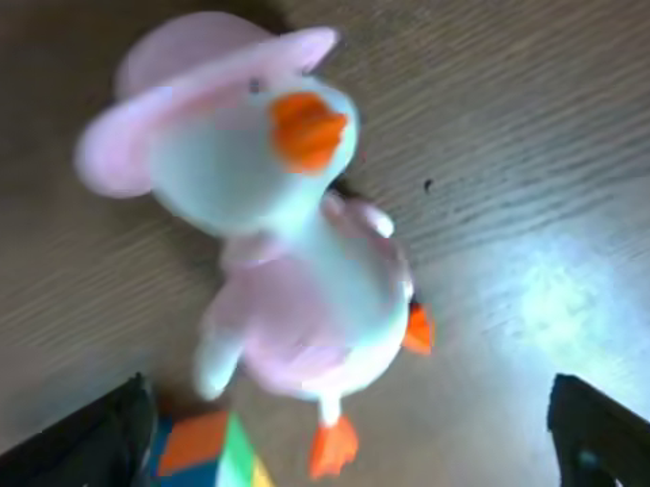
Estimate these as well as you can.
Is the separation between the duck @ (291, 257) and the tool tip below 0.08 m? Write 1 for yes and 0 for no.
1
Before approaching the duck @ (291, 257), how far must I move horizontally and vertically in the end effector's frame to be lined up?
0.012 m left / 0.025 m up
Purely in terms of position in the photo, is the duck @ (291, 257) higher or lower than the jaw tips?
higher
